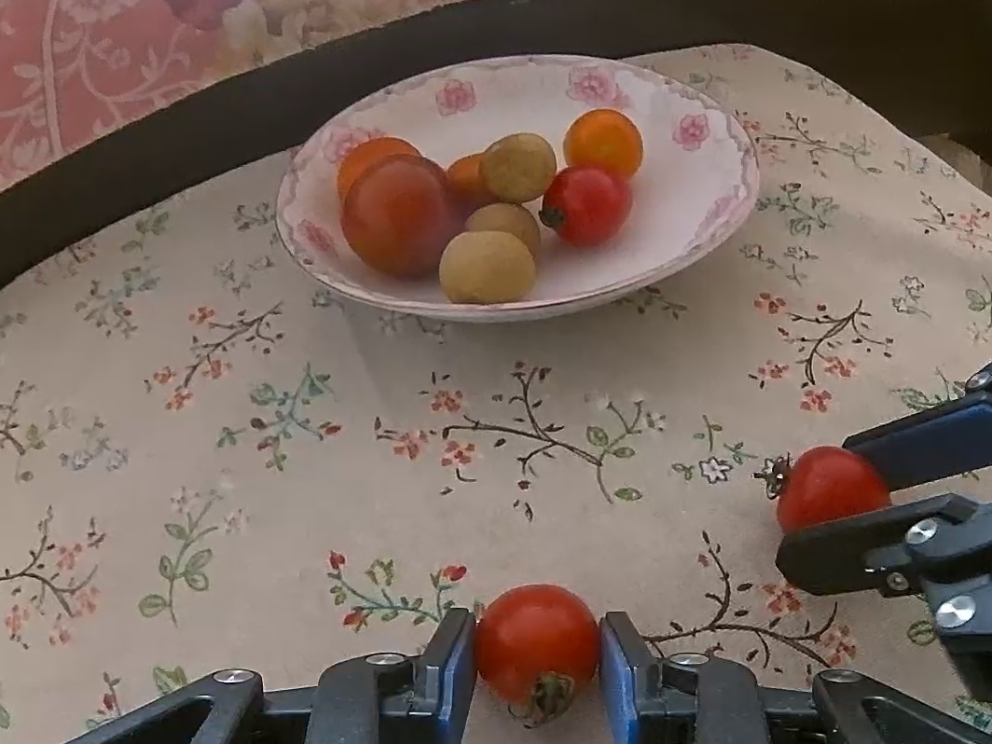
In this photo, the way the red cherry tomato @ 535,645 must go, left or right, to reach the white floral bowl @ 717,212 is right.
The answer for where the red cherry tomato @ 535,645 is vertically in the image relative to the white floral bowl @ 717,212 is down.
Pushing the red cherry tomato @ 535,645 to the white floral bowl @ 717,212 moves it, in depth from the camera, farther
